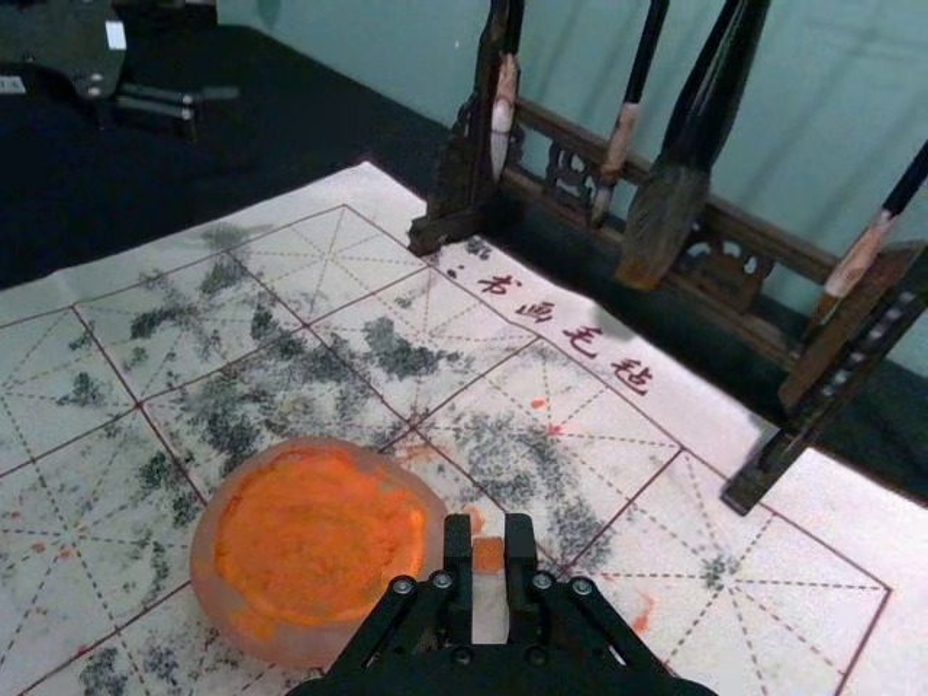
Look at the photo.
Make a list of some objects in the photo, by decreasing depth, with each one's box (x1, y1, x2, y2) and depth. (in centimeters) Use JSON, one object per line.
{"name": "calligraphy brush", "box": [490, 0, 523, 181], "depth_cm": 31.9}
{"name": "white calligraphy felt mat", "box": [0, 164, 928, 696], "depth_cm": 29.9}
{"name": "calligraphy brush", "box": [590, 0, 668, 226], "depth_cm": 28.4}
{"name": "dark wooden brush rack", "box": [410, 0, 928, 515], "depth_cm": 28.0}
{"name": "calligraphy brush", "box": [616, 0, 770, 290], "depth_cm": 25.8}
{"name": "orange paint dish", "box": [191, 438, 445, 668], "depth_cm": 22.7}
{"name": "calligraphy brush", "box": [803, 141, 928, 338], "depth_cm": 22.0}

